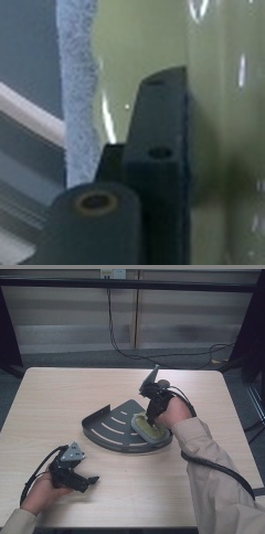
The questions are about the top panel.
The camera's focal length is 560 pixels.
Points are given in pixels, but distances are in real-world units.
line length the point at (57, 140) to the point at (42, 104):
1 cm
farther of the point at (212, 173) and the point at (57, 140):
the point at (57, 140)
depth offset the point at (230, 55) relative to the point at (47, 263):
3 cm
sensor-to-point at (42, 104) distance:
17 cm
distance camera to the point at (258, 26):
9 cm
